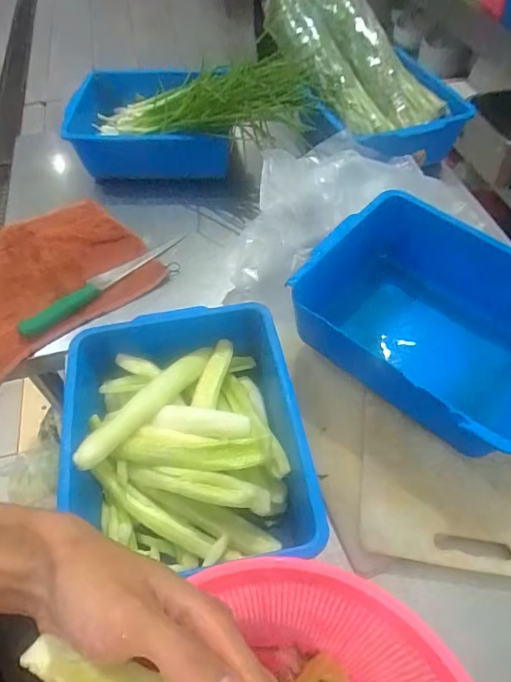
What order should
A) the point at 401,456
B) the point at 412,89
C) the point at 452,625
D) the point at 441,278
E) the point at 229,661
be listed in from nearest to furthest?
the point at 229,661 < the point at 452,625 < the point at 401,456 < the point at 441,278 < the point at 412,89

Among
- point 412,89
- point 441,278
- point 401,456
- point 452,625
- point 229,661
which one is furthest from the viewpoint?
point 412,89

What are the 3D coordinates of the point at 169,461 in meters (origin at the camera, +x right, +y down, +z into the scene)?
(-0.091, 0.128, 0.487)

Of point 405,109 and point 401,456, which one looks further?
point 405,109

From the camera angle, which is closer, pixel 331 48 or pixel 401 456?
pixel 401 456

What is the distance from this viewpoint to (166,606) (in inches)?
8.02

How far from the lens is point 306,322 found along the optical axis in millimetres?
537

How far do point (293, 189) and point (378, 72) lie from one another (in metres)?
0.420

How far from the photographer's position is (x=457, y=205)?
2.115 feet

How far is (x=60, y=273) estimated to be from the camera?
2.356 feet

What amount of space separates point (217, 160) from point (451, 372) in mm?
513

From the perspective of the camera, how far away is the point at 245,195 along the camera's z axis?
811 millimetres

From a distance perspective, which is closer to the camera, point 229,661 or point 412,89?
point 229,661

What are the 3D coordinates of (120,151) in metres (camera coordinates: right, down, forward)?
(-0.236, -0.330, 0.815)

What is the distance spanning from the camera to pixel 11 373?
24.80 inches

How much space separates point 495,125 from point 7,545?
150.6cm

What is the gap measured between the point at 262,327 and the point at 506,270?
0.309m

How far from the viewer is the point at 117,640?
0.189m

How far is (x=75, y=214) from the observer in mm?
795

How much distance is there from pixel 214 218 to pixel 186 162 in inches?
4.43

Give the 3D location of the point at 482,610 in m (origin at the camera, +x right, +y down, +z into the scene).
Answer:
(0.221, 0.263, 0.438)

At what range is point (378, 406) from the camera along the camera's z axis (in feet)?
1.758

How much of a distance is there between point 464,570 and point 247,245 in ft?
1.532
